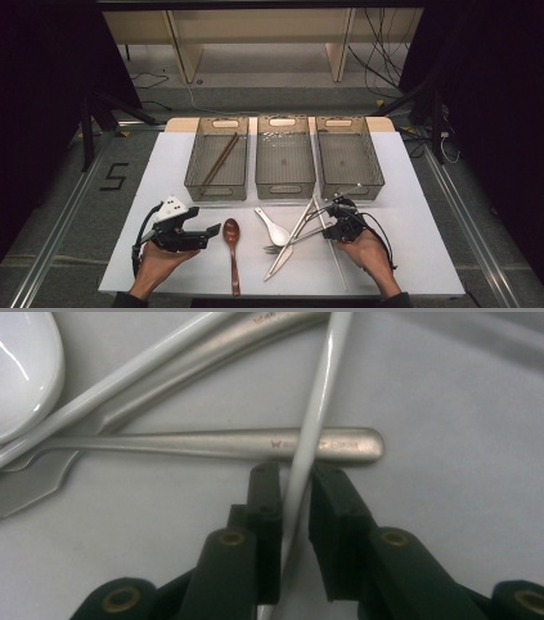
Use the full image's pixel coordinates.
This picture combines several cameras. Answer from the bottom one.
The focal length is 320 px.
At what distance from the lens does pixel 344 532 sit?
0.069 m

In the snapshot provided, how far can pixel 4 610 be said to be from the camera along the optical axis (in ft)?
0.419

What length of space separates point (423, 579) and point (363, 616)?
0.020 m

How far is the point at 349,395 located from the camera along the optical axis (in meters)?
0.113

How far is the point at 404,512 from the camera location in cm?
10.8

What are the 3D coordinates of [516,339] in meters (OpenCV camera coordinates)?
(0.082, -0.043, 0.106)

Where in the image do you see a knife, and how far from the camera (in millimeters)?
(4, 494), 127 millimeters

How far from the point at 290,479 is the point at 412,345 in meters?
0.066

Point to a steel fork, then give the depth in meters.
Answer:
(249, 444), 0.111 meters

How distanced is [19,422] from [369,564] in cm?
12.3

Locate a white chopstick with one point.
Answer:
(317, 413)

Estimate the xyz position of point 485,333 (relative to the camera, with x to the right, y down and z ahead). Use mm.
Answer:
(73, -45, 108)

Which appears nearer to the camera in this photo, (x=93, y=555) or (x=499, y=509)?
(x=499, y=509)

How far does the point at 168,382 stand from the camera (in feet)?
0.394

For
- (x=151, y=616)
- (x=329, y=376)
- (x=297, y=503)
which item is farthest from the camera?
(x=329, y=376)

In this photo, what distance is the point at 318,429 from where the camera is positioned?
0.103 meters

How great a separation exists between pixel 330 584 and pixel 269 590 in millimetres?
15

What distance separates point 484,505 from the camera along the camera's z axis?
0.104 metres

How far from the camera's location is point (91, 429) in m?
0.124

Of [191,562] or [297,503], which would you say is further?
[191,562]
